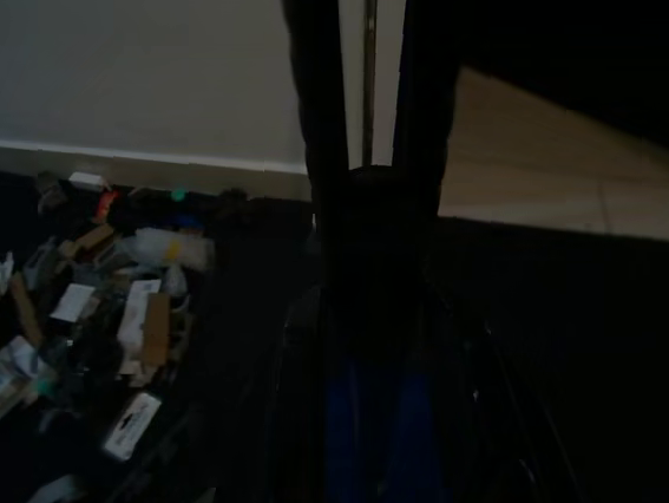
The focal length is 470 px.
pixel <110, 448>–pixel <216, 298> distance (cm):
31
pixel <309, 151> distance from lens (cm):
8
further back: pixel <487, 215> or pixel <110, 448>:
pixel <487, 215>
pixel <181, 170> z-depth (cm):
105
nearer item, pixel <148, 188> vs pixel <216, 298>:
pixel <216, 298>
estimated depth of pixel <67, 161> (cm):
110
